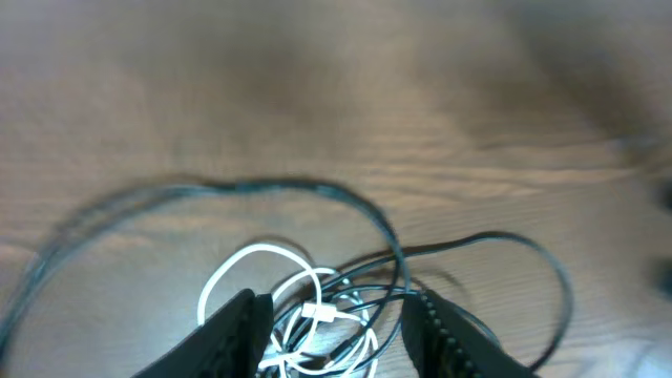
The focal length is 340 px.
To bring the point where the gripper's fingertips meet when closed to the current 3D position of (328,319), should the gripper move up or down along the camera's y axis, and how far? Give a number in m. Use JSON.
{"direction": "down", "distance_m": 0.071}

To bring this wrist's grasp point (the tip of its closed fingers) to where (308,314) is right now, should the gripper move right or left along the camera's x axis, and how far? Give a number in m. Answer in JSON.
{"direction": "left", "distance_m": 0.023}

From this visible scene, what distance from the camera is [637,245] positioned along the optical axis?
38.4 centimetres

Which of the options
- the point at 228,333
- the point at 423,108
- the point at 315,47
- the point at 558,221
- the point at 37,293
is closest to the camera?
the point at 228,333

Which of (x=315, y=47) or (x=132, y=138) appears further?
(x=315, y=47)

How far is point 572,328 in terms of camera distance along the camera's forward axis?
0.35 meters

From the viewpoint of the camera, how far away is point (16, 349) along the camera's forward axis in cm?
23.7

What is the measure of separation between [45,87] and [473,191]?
1.230 feet

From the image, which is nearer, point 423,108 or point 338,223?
point 338,223

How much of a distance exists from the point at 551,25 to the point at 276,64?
31.9 cm

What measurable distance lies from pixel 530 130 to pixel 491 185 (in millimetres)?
80

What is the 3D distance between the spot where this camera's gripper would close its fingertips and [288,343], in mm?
206

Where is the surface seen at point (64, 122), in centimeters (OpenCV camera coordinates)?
(-21.0, -5.1, 25.8)

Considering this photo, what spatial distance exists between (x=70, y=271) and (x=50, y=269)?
0.042 feet

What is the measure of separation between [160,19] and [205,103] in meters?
0.08

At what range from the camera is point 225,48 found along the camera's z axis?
29.3 cm

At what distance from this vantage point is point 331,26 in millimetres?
319

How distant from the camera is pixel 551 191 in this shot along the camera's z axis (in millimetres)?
362

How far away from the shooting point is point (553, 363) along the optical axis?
342mm

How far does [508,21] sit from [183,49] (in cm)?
33.6

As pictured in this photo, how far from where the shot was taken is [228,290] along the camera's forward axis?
0.902ft

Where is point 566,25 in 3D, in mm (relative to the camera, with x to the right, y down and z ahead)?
(264, -190, 391)

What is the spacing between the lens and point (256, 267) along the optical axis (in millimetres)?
282

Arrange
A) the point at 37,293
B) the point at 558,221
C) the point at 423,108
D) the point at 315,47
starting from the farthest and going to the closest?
the point at 558,221 > the point at 423,108 > the point at 315,47 > the point at 37,293

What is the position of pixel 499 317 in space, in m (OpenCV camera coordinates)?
(0.157, 0.126, 0.332)

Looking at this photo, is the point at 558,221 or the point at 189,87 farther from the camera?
the point at 558,221

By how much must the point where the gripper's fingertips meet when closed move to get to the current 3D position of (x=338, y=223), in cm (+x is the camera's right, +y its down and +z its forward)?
(0.1, -0.4, 20.7)
